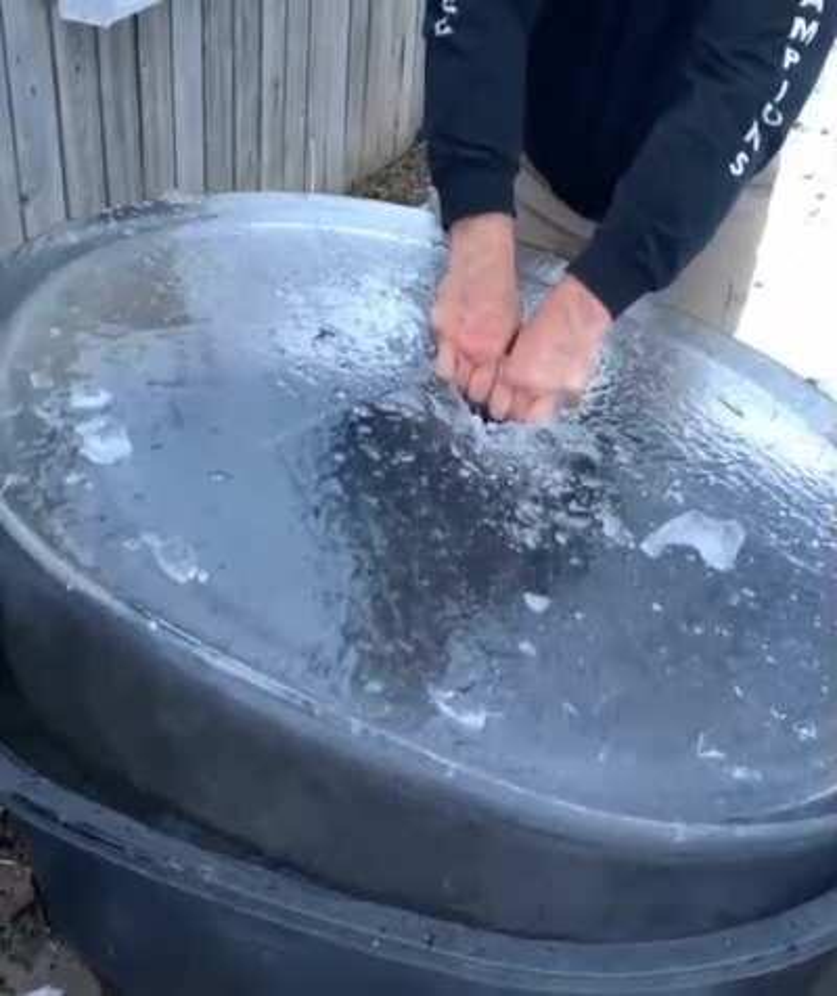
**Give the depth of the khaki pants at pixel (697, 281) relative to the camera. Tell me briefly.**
Maybe 2.77 metres.

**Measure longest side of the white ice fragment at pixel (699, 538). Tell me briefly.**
Maybe 0.09 metres.

